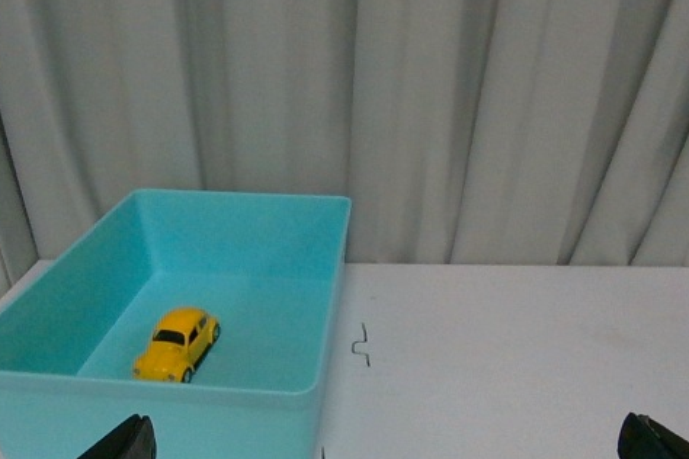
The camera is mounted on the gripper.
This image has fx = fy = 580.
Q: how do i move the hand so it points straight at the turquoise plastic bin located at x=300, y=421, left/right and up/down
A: Left: 0.025 m; down: 0.177 m.
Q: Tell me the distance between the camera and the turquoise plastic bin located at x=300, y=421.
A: 0.359 m.
